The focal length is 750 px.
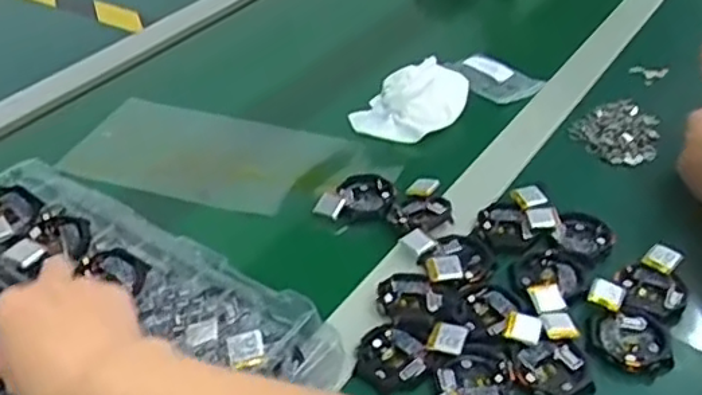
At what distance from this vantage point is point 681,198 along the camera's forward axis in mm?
615

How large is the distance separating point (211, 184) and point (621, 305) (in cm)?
34.1

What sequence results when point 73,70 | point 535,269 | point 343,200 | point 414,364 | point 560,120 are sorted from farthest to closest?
point 73,70
point 560,120
point 343,200
point 535,269
point 414,364

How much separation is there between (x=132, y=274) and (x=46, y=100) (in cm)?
35.3

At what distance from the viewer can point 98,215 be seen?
54.6 cm

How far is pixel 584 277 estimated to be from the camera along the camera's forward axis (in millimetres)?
536

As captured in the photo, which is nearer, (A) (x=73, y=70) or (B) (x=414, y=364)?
(B) (x=414, y=364)

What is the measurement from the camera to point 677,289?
52.4 centimetres

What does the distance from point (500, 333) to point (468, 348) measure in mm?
23

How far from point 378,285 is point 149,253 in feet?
0.530

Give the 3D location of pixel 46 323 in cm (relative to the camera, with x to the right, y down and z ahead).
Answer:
(-15.8, 6.5, 39.1)

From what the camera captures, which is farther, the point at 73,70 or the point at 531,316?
the point at 73,70

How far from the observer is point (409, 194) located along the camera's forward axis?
2.043 ft

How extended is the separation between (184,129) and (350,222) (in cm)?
21.8

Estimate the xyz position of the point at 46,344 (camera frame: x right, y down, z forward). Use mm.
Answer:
(-153, 74, 379)

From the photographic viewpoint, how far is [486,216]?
0.589 m

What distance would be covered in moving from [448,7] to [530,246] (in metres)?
0.636

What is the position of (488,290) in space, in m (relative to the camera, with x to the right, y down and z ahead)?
(0.098, 0.066, 0.533)

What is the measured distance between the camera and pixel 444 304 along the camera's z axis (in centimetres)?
52.2

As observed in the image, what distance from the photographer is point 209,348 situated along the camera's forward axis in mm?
455

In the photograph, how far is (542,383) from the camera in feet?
1.523

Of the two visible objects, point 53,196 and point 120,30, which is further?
point 120,30

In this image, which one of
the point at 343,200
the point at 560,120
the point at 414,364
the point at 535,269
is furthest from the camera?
the point at 560,120
